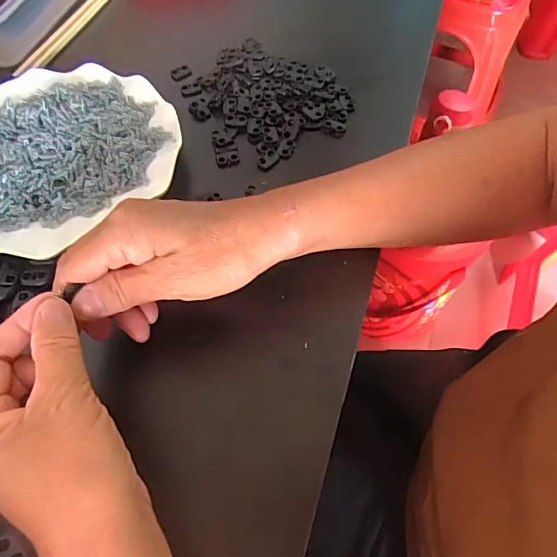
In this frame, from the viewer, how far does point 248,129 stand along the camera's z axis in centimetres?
39.4

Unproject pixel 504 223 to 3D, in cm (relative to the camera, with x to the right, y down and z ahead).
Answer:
(15.6, -3.9, 34.1)

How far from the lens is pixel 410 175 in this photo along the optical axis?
0.989 ft

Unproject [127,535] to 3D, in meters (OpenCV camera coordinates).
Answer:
(-0.060, 0.101, 0.194)

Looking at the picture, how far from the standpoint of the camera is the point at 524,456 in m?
0.29

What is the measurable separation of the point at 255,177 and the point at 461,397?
0.746ft

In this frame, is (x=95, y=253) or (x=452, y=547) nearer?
(x=95, y=253)

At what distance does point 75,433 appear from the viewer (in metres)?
0.20

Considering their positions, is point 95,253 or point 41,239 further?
point 41,239

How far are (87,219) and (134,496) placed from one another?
204mm

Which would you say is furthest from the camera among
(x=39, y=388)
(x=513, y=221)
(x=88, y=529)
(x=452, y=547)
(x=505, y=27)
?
(x=505, y=27)

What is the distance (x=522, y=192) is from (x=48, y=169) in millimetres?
334

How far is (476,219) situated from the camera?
33.1 centimetres

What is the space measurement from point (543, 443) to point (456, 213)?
5.69 inches

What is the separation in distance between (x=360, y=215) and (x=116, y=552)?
0.665 feet

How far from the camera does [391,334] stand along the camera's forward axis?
42.46 inches

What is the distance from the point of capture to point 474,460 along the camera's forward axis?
0.32 m

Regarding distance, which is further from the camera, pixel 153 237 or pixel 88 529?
pixel 153 237

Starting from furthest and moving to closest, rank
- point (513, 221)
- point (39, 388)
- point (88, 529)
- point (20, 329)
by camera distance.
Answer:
1. point (513, 221)
2. point (20, 329)
3. point (39, 388)
4. point (88, 529)

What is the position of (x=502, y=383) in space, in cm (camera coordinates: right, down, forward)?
(15.1, 7.1, 33.8)

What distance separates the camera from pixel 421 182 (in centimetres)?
30.1

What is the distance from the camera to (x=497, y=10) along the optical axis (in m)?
1.03

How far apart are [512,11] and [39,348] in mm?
1199
